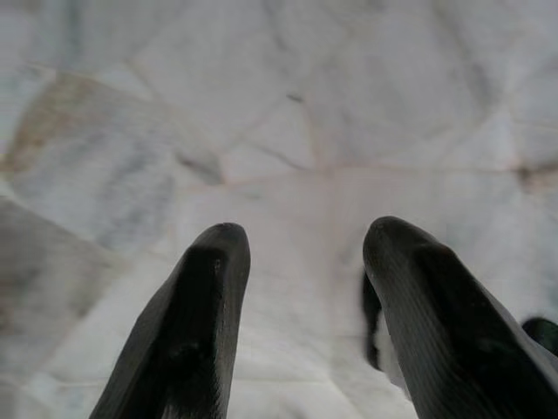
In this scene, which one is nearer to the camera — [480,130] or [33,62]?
[480,130]

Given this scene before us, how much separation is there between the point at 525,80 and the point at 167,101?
791 mm

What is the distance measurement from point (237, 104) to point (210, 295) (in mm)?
781

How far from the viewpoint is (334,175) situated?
72.5 centimetres

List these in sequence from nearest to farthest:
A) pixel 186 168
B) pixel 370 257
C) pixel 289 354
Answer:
pixel 370 257 → pixel 289 354 → pixel 186 168

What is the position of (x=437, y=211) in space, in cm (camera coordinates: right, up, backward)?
(30.3, -0.5, -69.2)

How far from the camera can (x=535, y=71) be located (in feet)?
2.514

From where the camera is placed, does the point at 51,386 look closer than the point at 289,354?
No

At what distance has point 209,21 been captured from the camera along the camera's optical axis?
2.755ft

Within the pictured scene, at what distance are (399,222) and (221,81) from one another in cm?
79.5

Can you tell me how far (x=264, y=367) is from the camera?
68.5 centimetres

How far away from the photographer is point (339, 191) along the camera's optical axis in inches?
28.18

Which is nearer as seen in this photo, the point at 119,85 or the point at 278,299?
the point at 278,299

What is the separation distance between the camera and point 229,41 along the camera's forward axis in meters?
0.828

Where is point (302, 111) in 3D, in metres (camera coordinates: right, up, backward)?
(0.046, 0.213, -0.775)

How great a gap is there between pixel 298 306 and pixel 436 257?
647mm

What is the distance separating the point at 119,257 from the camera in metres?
0.792

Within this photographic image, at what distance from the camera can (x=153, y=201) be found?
780mm

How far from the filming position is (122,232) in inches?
31.19

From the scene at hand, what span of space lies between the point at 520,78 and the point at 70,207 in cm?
104.6

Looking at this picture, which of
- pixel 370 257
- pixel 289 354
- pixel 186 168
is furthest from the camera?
pixel 186 168

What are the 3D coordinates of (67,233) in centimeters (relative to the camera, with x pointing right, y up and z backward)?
(-49.6, -5.6, -82.1)

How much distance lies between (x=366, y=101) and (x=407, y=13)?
23.9 cm
